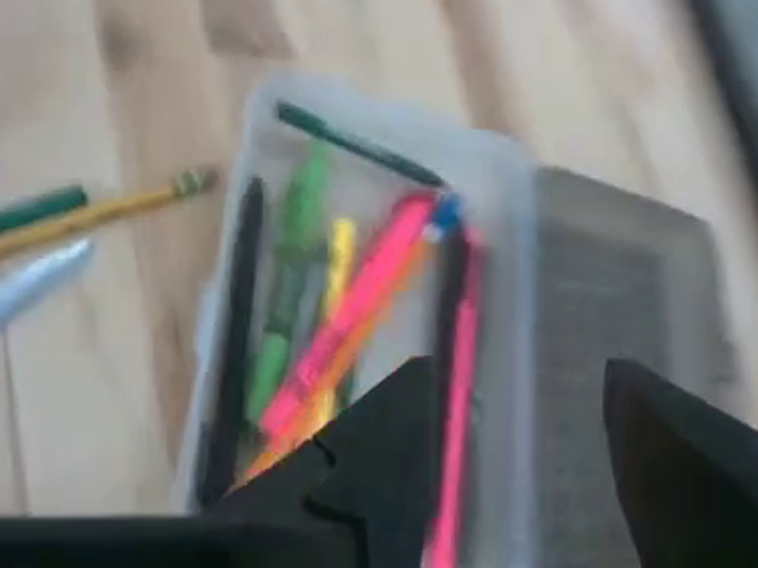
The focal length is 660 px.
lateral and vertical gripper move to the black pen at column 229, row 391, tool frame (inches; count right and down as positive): -3.8, 2.9
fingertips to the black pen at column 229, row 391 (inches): 6.7
